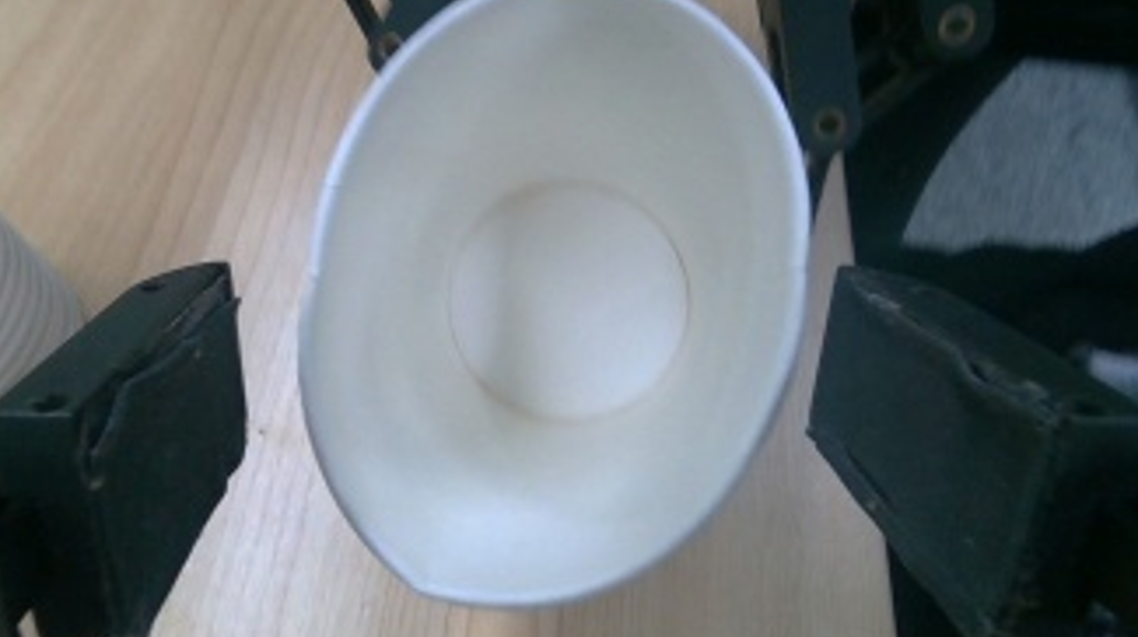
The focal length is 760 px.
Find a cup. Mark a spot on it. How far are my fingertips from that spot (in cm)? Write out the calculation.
Where the fingertips would meet: pixel (550, 332), depth ≈ 11.2 cm
Cup: pixel (551, 302), depth ≈ 13.6 cm
Ahead = object depth - fingertip depth = 13.6 - 11.2 = 2.4 cm
Right of the fingertips ≈ 0.2 cm
Down from the fingertips ≈ -0.5 cm
Total distance = √(ahead² + right² + down²) = √(2.4² + 0.2² + (-0.5)²) = 2.5 cm
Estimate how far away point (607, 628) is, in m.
0.195
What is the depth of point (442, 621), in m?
0.196
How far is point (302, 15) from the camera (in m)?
0.304
